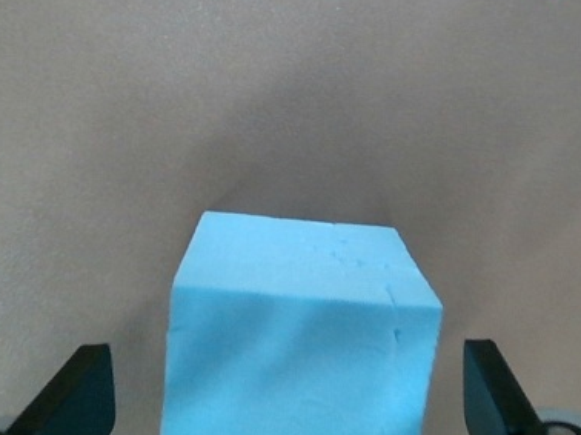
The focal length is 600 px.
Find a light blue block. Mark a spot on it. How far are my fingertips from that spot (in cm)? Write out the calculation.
Where the fingertips would meet: pixel (288, 352), depth: about 16.4 cm
Light blue block: pixel (305, 325), depth: about 12.9 cm
Ahead = object depth - fingertip depth = 12.9 - 16.4 = -3.5 cm
Right of the fingertips: about 0.6 cm
Down from the fingertips: about -1.9 cm
Distance = sqrt(ahead^2 + right^2 + down^2) = sqrt((-3.5)^2 + 0.6^2 + (-1.9)^2) = 4.0 cm
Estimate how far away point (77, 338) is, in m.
0.188
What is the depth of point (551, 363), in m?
0.202
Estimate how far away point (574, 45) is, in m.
0.185
